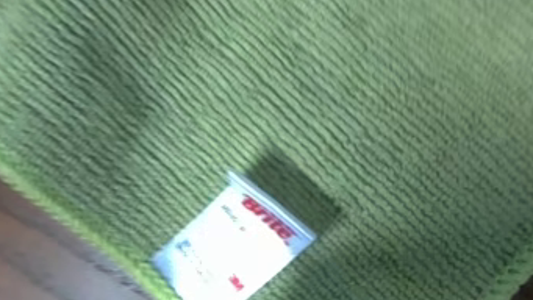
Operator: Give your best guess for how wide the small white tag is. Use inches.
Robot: 0.8
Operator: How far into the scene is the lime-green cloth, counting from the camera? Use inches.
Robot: 3.8
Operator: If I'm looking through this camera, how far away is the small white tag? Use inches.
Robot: 4.2
